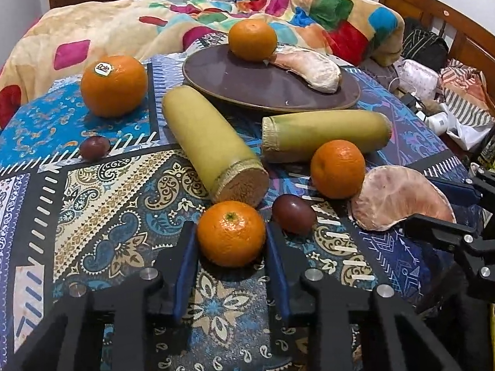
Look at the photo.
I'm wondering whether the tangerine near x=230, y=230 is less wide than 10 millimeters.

No

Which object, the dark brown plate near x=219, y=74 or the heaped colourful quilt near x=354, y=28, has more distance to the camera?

The heaped colourful quilt

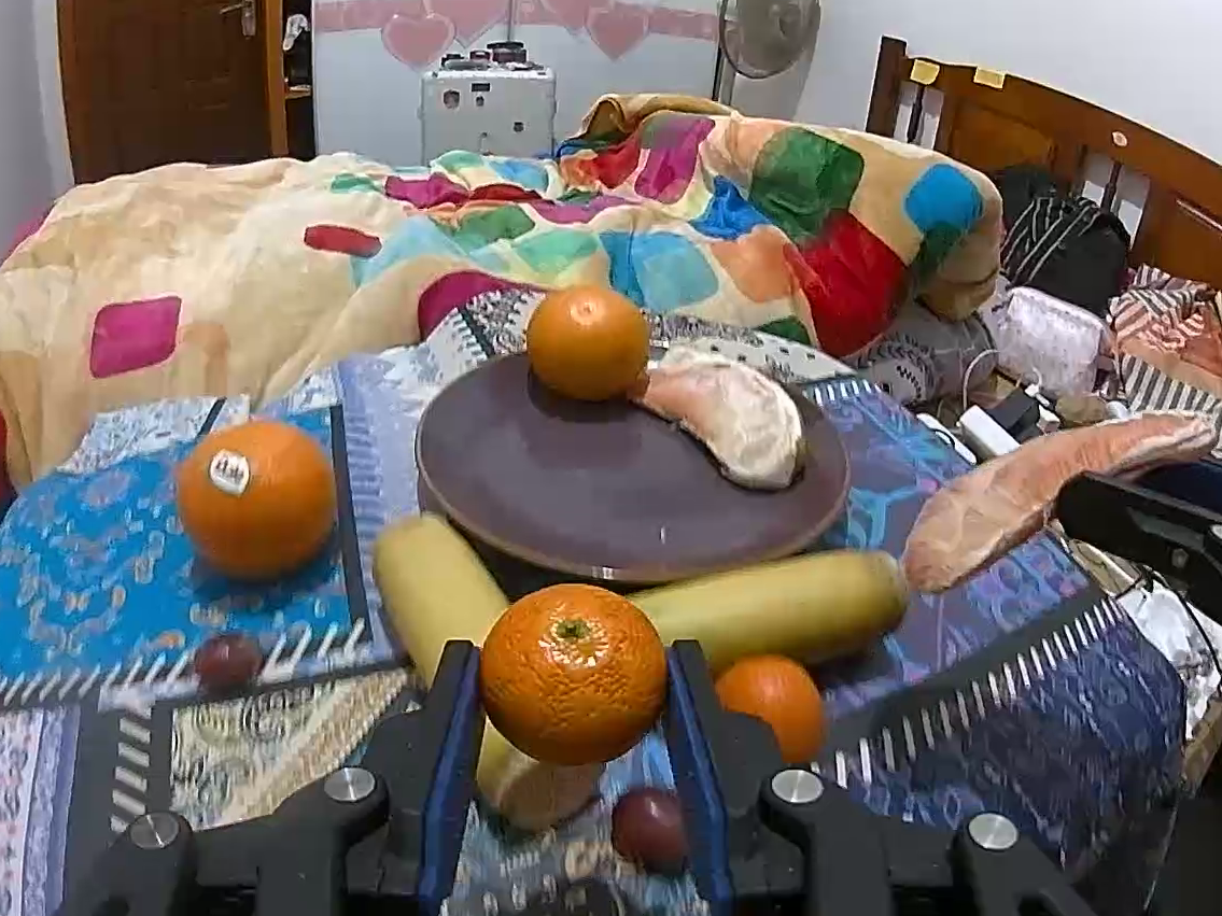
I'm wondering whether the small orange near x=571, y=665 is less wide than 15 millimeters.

No

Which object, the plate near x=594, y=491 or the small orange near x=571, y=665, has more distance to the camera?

The plate

